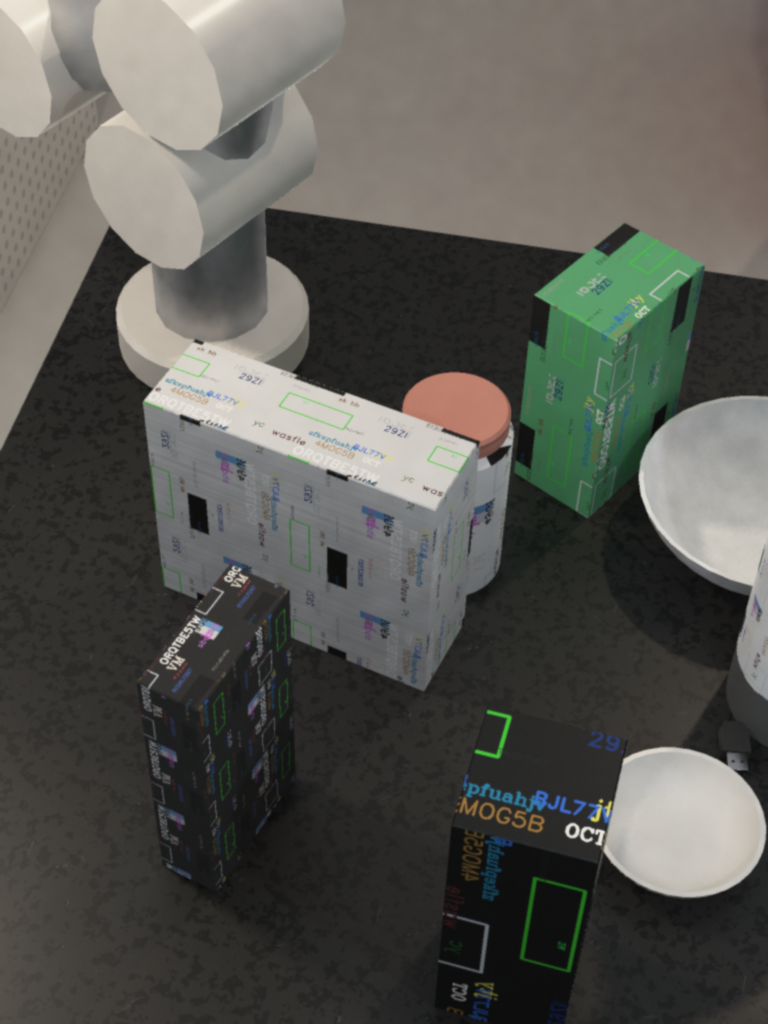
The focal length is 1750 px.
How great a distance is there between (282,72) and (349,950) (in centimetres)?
51.9

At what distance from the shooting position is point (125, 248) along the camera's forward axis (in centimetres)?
135.7

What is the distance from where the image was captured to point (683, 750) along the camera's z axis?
102.6 centimetres

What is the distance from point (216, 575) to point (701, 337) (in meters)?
0.433

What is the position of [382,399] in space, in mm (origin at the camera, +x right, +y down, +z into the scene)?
(-1, -80, 1252)

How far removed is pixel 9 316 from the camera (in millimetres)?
2468

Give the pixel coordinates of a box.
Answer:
(220,725)

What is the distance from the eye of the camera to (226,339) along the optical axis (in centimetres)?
123.9

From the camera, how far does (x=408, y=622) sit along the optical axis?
1038 millimetres

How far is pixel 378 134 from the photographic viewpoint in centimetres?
277.0

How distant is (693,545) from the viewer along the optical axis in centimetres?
115.8

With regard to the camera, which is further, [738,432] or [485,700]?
[738,432]

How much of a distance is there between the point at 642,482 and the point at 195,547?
291 millimetres

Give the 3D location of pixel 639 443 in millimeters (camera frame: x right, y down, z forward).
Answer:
(172, -46, 1182)

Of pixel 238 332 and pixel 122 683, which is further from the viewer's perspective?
pixel 238 332

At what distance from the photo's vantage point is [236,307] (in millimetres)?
1221

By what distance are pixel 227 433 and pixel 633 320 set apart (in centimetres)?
26.4
